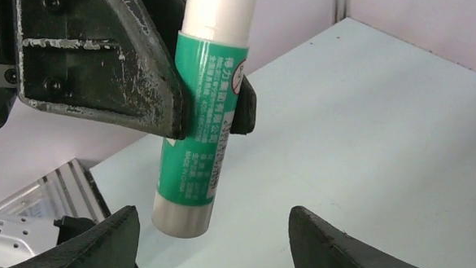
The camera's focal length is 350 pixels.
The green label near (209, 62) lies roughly 7.6 cm from the fingertips.
